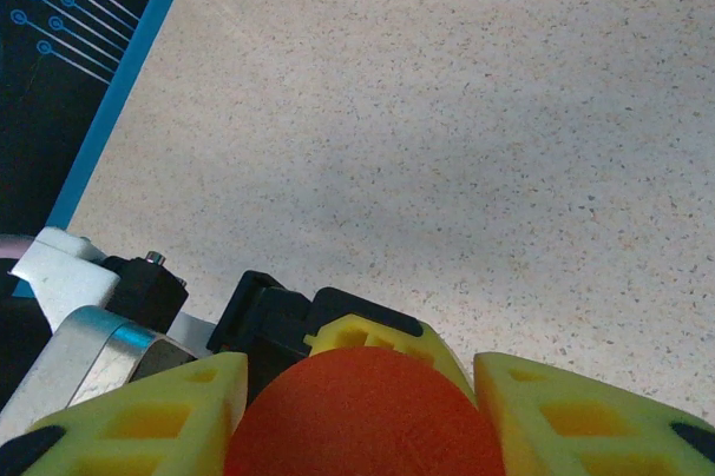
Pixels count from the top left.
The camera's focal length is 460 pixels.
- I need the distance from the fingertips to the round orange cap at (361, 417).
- 16 mm
